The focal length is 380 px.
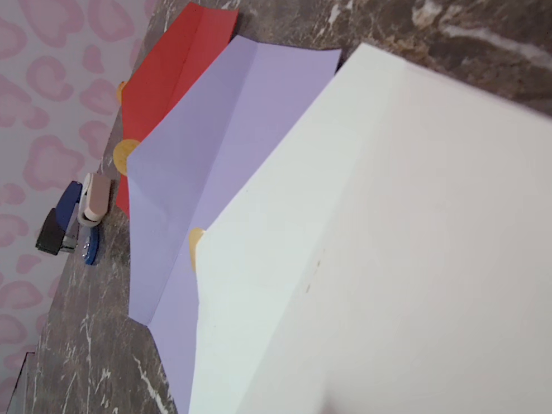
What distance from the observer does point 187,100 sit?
11.36 inches

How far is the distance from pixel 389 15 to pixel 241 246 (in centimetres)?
13.8

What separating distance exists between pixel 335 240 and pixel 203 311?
0.405 ft

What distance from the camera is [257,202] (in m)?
0.222

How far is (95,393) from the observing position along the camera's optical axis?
0.394 metres

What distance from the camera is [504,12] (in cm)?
12.4

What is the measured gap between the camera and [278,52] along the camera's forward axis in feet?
0.820

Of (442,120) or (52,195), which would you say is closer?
(442,120)

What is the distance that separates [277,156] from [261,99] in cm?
5.2

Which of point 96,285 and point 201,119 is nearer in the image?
point 201,119

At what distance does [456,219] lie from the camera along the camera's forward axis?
4.49 inches

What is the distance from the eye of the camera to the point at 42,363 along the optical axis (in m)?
0.653

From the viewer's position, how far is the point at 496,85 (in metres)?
0.119

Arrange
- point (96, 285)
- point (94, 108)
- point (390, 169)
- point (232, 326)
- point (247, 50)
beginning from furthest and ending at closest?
1. point (94, 108)
2. point (96, 285)
3. point (247, 50)
4. point (232, 326)
5. point (390, 169)

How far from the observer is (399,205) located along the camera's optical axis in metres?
0.135

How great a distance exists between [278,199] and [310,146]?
0.031 metres

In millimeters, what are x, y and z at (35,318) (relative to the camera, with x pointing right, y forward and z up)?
(-441, 772, -198)

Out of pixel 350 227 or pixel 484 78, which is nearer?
pixel 484 78

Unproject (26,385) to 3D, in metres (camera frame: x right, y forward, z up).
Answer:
(-0.432, 0.724, -0.297)

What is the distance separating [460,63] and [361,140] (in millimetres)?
48

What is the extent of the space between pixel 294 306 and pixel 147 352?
189mm

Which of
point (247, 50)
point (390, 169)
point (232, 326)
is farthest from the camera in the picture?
point (247, 50)

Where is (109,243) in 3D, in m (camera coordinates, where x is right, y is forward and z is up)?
(-0.196, 0.488, -0.043)
